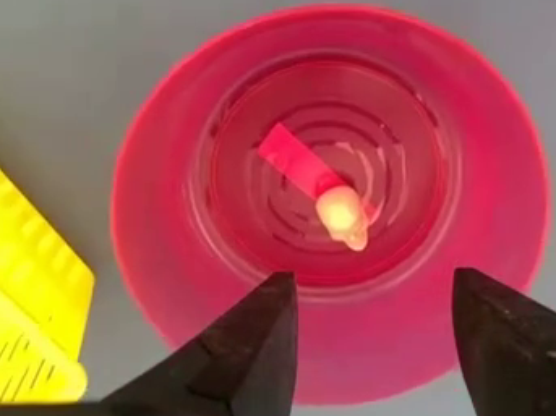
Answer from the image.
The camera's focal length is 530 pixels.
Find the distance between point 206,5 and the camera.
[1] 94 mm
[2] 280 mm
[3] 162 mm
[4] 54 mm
[3] 162 mm
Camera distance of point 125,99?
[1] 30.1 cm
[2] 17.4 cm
[2] 17.4 cm
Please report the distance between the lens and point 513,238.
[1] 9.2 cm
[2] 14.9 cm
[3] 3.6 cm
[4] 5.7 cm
[2] 14.9 cm
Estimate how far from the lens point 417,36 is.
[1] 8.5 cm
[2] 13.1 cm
[2] 13.1 cm
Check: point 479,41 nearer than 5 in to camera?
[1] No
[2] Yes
[1] No
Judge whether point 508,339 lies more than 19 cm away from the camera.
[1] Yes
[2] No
[2] No
